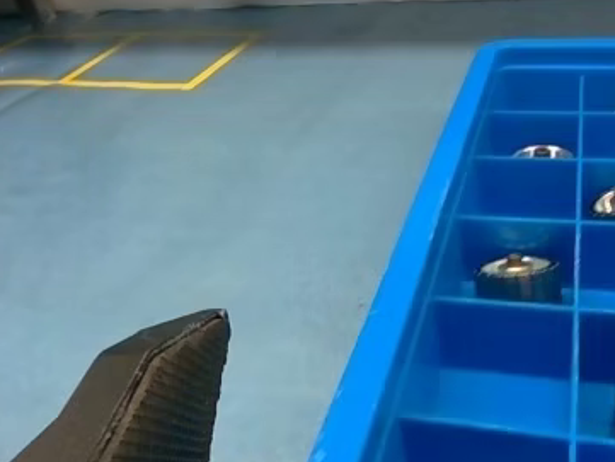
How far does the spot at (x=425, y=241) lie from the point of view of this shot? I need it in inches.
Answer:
Maybe 9.7in.
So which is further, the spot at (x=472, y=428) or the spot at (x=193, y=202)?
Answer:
The spot at (x=193, y=202) is further away.
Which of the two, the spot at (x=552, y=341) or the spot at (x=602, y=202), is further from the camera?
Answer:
The spot at (x=602, y=202) is further.
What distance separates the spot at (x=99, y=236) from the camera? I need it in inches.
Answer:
I'd say 16.4in.
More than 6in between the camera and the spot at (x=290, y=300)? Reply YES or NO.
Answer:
YES
